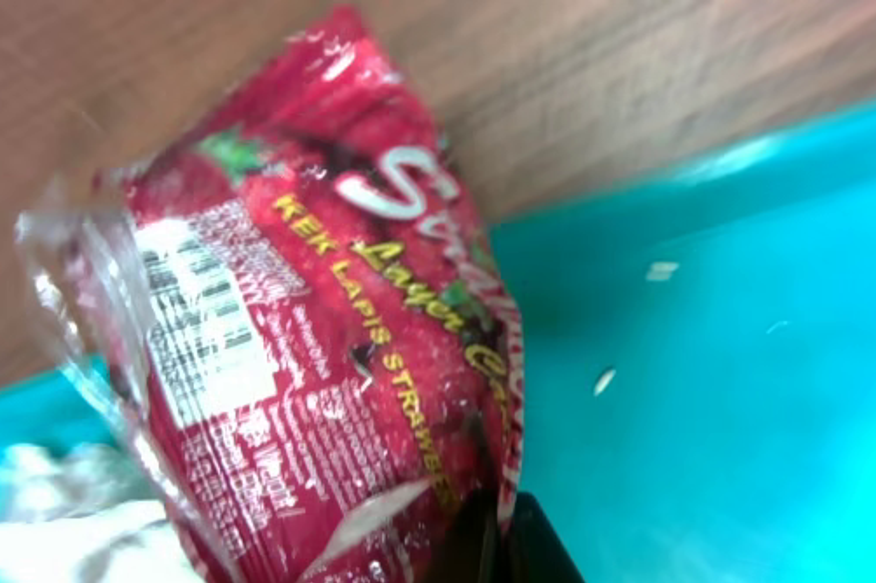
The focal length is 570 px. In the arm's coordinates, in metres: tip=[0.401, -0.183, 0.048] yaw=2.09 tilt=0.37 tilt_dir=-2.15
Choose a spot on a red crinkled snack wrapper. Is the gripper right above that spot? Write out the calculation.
Red crinkled snack wrapper: at (294, 315)
Where the gripper would land: (532, 423)
Offset right in the picture: about -0.041 m
Offset up in the picture: about 0.031 m
Picture right, in the arm's axes = (cos(yaw), sin(yaw)) = (cos(2.09), sin(2.09)) = (-0.496, 0.868)
Picture up, in the arm's axes = (-sin(yaw), cos(yaw)) = (-0.868, -0.496)
Move = offset right * picture right + offset up * picture up = -0.041 * (-0.496, 0.868) + 0.031 * (-0.868, -0.496) = (-0.007, -0.051) m
Goal = tip + move = (0.401, -0.183) + (-0.007, -0.051) = (0.394, -0.234) m
Distance to move = sqrt((-0.007)^2 + (-0.051)^2) = 0.051 m
Lined up (within 0.02 m)? 0.051 >= 0.02, so no
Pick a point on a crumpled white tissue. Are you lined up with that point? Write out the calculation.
Crumpled white tissue: at (47, 550)
Where the gripper would land: (532, 423)
Offset right in the picture: about -0.141 m
Offset up in the picture: about -0.045 m
Picture right, in the arm's axes = (cos(yaw), sin(yaw)) = (cos(2.09), sin(2.09)) = (-0.496, 0.868)
Picture up, in the arm's axes = (-sin(yaw), cos(yaw)) = (-0.868, -0.496)
Move = offset right * picture right + offset up * picture up = -0.141 * (-0.496, 0.868) + (-0.045) * (-0.868, -0.496) = (0.109, -0.100) m
Goal = tip + move = (0.401, -0.183) + (0.109, -0.100) = (0.510, -0.283) m
Distance to move = sqrt(0.109^2 + (-0.100)^2) = 0.148 m
Lined up (within 0.02 m)? 0.148 >= 0.02, so no
